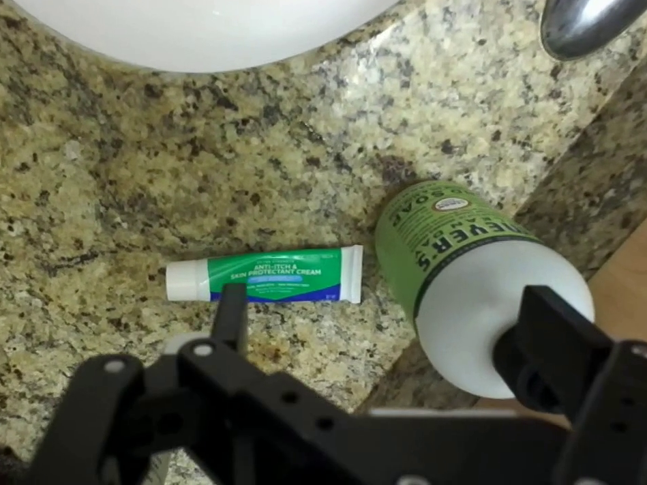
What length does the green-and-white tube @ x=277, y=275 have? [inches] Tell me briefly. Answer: Around 4.6 in long.
